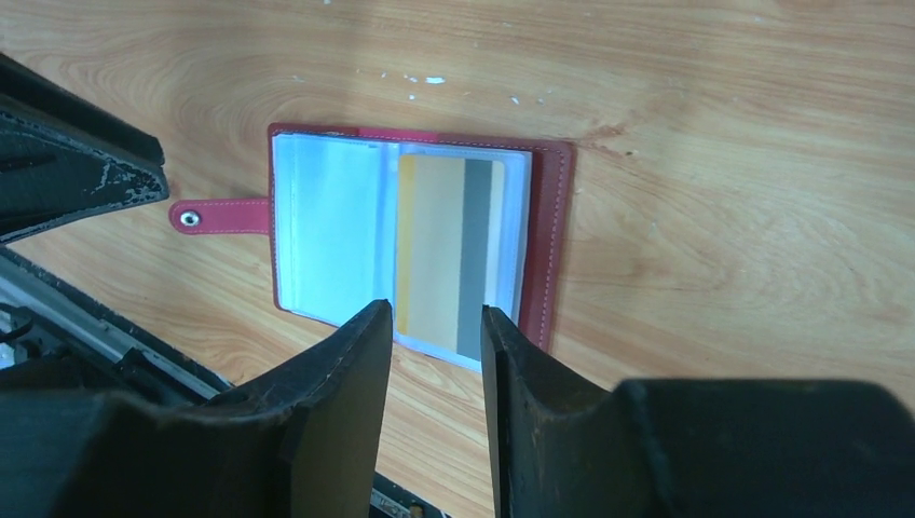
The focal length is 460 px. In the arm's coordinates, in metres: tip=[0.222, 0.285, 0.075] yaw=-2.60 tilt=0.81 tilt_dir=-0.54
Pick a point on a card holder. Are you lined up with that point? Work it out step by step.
Card holder: at (344, 209)
Where the gripper would land if lowered vertically: (489, 281)
Offset right in the image ≈ -0.079 m
Offset up in the image ≈ 0.026 m
Image right, in the arm's axes = (cos(yaw), sin(yaw)) = (cos(-2.60), sin(-2.60)) = (-0.857, -0.516)
Image up, in the arm's axes = (-sin(yaw), cos(yaw)) = (0.516, -0.857)
Move = offset right · image right + offset up · image up = -0.079 · (-0.857, -0.516) + 0.026 · (0.516, -0.857) = (0.081, 0.018) m
Goal = tip + move = (0.222, 0.285) + (0.081, 0.018) = (0.303, 0.303) m
Distance to move = √(0.081² + 0.018²) = 0.083 m
Lined up (within 0.02 m)? 0.083 ≥ 0.02, so no
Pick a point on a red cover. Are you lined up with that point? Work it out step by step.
Red cover: at (227, 216)
Where the gripper would land if lowered vertically: (489, 281)
Offset right in the image ≈ -0.158 m
Offset up in the image ≈ 0.020 m
Image right, in the arm's axes = (cos(yaw), sin(yaw)) = (cos(-2.60), sin(-2.60)) = (-0.857, -0.516)
Image up, in the arm's axes = (-sin(yaw), cos(yaw)) = (0.516, -0.857)
Move = offset right · image right + offset up · image up = -0.158 · (-0.857, -0.516) + 0.020 · (0.516, -0.857) = (0.146, 0.064) m
Goal = tip + move = (0.222, 0.285) + (0.146, 0.064) = (0.368, 0.349) m
Distance to move = √(0.146² + 0.064²) = 0.159 m
Lined up (within 0.02 m)? 0.159 ≥ 0.02, so no
